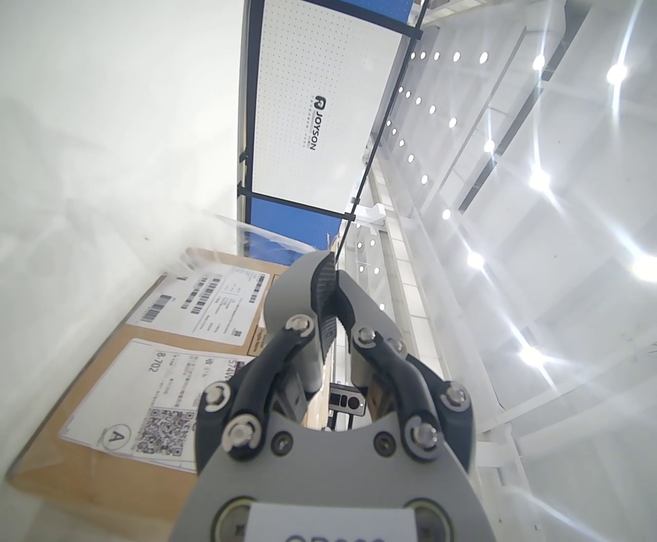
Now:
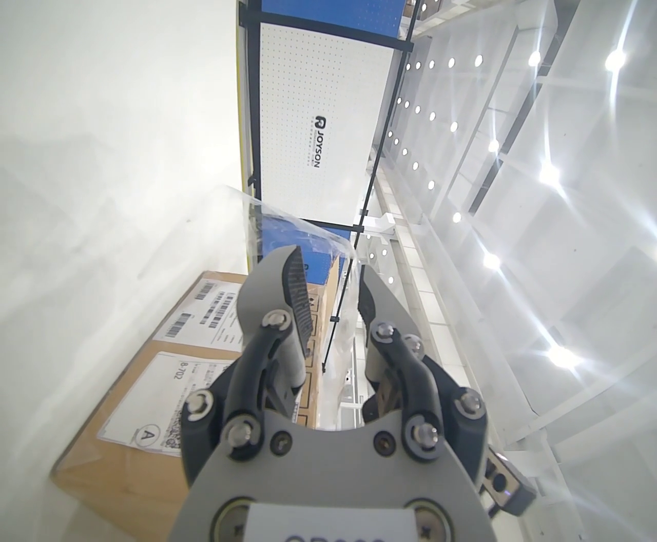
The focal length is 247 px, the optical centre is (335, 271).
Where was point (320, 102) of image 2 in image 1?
[321, 81]
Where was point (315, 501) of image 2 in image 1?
on the gripper
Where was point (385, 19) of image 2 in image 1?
[396, 3]
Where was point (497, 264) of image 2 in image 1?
[481, 263]
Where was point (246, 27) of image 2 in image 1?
out of view
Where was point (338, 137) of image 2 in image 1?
[337, 121]
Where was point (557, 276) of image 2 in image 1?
[536, 280]
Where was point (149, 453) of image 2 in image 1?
[118, 458]
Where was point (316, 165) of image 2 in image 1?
[312, 147]
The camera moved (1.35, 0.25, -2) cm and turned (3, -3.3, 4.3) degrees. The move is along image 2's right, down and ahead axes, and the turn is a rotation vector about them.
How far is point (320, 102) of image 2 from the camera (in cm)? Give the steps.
Same point in image 1: (321, 81)
Lens distortion: small
Without the rotation = (321, 81) rotated by (-3, 3.3, -4.3) degrees = (322, 102)
Parallax in x = 322 - 320 = 2 px, too small to triangulate
Estimated depth ~ 185.5 cm
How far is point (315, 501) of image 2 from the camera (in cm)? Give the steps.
Same point in image 1: it moves with the camera, so can't triangulate
Estimated depth ~ 5.0 cm
